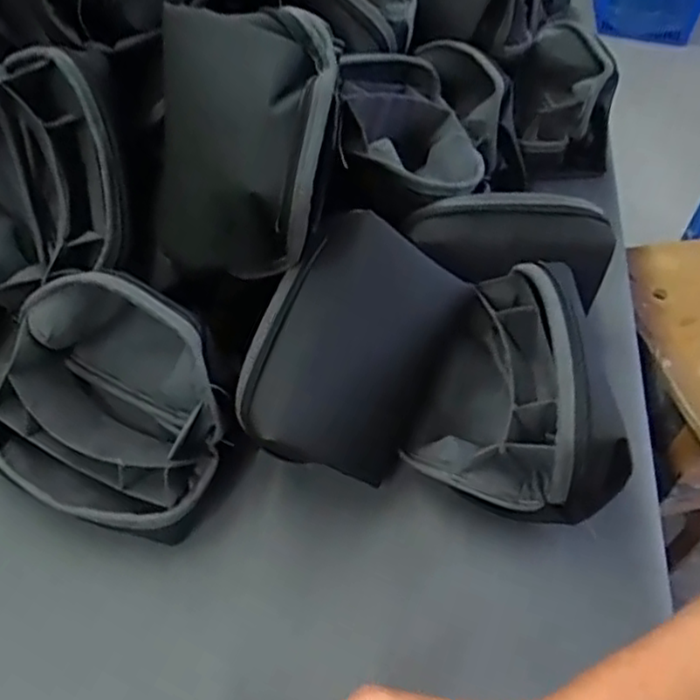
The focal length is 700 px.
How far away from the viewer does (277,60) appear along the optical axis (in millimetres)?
395

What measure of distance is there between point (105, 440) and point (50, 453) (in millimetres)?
48

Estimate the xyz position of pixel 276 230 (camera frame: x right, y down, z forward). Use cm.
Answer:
(-4.4, -7.2, 41.8)

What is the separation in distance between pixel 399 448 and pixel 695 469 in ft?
1.934

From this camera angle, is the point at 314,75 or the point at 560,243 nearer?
the point at 314,75

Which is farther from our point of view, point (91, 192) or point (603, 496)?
point (91, 192)

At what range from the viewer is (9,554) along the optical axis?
0.498m

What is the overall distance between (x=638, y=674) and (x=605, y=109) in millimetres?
596

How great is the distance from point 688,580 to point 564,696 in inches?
47.69

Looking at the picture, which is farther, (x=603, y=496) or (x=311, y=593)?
(x=311, y=593)

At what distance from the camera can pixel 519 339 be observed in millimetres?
502

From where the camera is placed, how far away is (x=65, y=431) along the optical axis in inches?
17.79

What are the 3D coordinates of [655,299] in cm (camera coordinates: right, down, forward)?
(43.8, -7.2, 99.6)

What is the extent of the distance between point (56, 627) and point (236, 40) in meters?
0.407

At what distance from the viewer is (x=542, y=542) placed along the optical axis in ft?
1.655

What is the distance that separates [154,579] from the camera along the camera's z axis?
50.3cm

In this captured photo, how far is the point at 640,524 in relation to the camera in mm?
489

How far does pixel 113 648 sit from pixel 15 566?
0.299 ft

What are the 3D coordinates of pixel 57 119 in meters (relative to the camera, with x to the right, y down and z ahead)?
(-0.211, -0.166, 0.502)

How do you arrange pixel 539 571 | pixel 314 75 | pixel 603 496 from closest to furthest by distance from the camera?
pixel 314 75 < pixel 603 496 < pixel 539 571

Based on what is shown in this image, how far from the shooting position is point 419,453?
0.495 meters

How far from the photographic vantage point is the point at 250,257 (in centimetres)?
44.8

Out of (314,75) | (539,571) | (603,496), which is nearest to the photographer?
(314,75)
